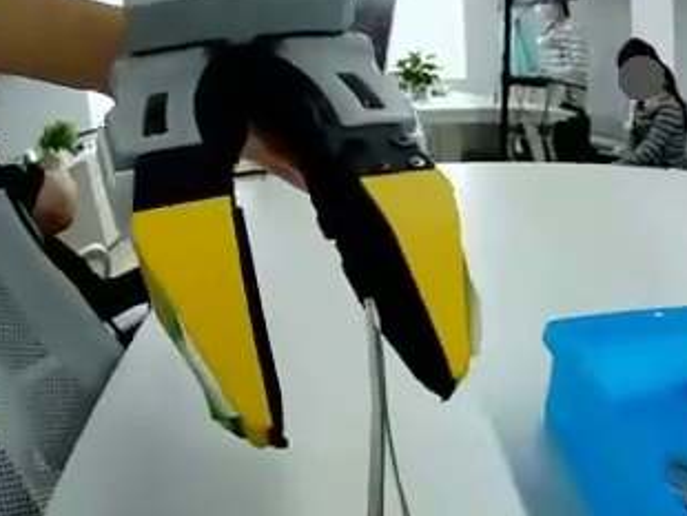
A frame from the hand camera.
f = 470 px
- Could you figure out which of the spot at (532, 76) and the spot at (608, 357) is farther away?
- The spot at (532, 76).
- Depth to the spot at (213, 43), please. Answer in millimeters. No need to be exact.
- Approx. 137mm.
- Could you estimate how far the spot at (433, 114) is from the camera (millimeters)? No need to be exact.
- Approx. 2172mm.
- Out of the spot at (519, 315) and the spot at (204, 490), which one is the farther away?
- The spot at (519, 315).
- What's the z-distance of the spot at (322, 446) from the camera (millimeters)? No need to be exact.
- Approx. 213mm.
